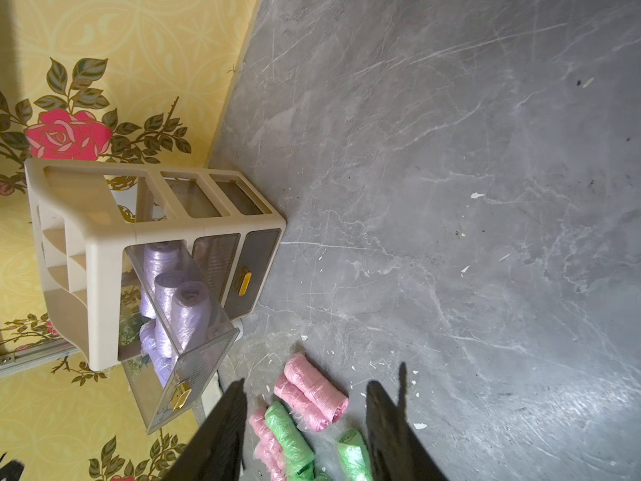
Query: In a mirror-image copy of this picture, where would the pink roll at (300,371) be relative to the purple roll at (190,306): right or left?
[A] right [B] left
Result: B
Query: Were the green roll at (351,446) moved across to the gripper's other side, would it appear left of the gripper in the image?
[A] no [B] yes
Result: B
Query: Listing the purple roll at (190,306) and the green roll at (351,446) by position from left to right, someone accidentally reversed the order. Which ended up last, the green roll at (351,446) or the purple roll at (190,306)?
[A] the purple roll [B] the green roll
Result: A
Query: With image rows numbered from the top starting at zero, is the row number of the purple roll at (190,306) larger than that of the green roll at (351,446)?
[A] yes [B] no
Result: B
Query: If a scanner read this picture from top to bottom, which of the purple roll at (190,306) or the green roll at (351,446) would get scanned first?
[A] the green roll [B] the purple roll
Result: B
Query: Does reaching the purple roll at (190,306) with the camera take a longer move than reaching the pink roll at (300,371)?
[A] no [B] yes
Result: A
